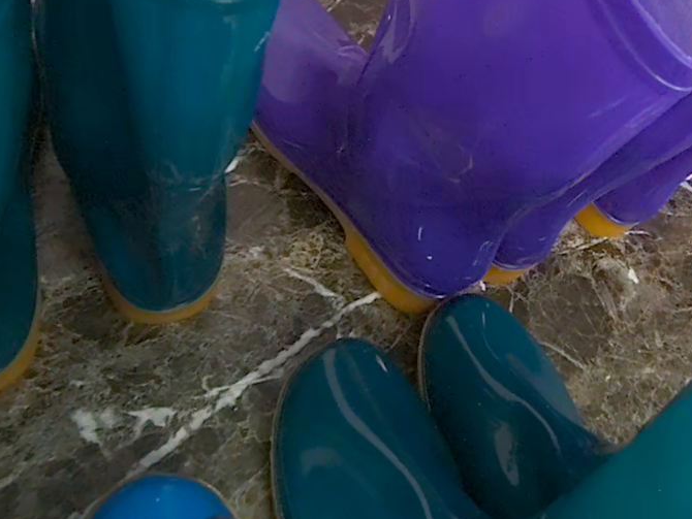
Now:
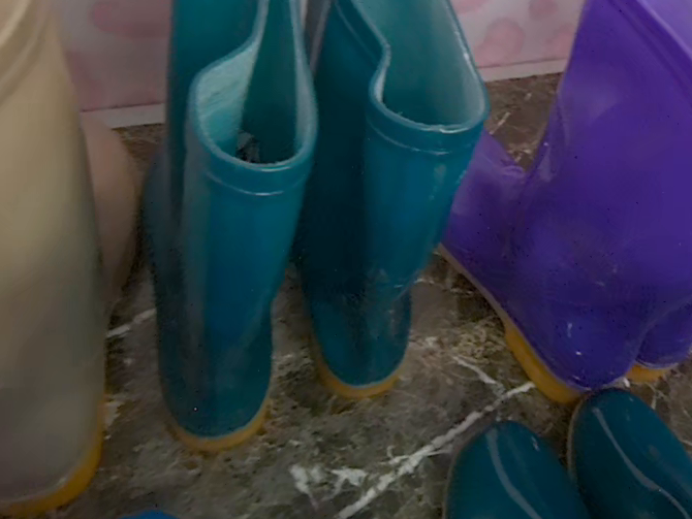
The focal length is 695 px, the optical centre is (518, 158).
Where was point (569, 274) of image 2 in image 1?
[418, 170]
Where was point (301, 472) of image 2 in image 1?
[87, 417]
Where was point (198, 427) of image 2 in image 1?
out of view
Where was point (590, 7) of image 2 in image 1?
out of view
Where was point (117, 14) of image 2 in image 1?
out of view
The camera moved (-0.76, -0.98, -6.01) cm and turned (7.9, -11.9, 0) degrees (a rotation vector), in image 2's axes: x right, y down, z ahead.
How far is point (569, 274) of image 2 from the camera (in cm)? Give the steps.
Match in image 1: (418, 170)
Lens distortion: small, but non-square pixels can throw off triangulation
Depth ≈ 42.5 cm
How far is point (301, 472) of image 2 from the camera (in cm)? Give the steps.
Match in image 1: (87, 417)
Lens distortion: small, but non-square pixels can throw off triangulation
Depth ≈ 41.6 cm
